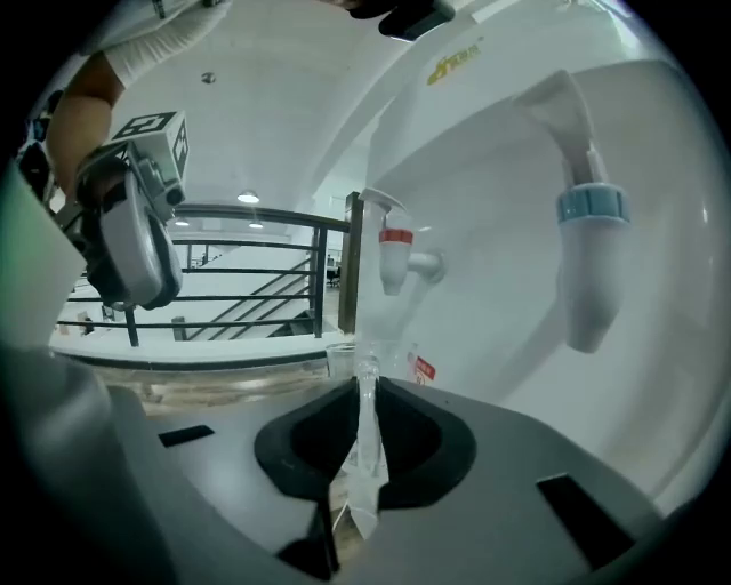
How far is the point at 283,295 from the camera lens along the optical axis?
1252 mm

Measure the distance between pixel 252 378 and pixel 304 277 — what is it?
806mm

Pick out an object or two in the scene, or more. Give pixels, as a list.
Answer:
- blue tap (592,256)
- red tap (395,247)
- glass wall (367,425)

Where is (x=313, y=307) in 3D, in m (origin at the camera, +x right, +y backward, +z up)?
(-0.452, -1.354, -0.131)

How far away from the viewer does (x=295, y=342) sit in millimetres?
1294

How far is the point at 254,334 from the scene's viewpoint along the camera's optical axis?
1.20m

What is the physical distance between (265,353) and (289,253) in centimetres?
77.2

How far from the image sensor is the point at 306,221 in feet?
3.73

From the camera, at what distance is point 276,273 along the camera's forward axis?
1.22 meters

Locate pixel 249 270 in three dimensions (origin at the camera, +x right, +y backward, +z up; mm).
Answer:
(-886, -1122, 159)

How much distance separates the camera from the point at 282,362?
1.10m

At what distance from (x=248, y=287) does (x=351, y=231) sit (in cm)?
88.5

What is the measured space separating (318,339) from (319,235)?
848 millimetres

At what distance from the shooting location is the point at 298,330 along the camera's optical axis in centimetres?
137.8

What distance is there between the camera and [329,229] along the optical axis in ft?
4.02
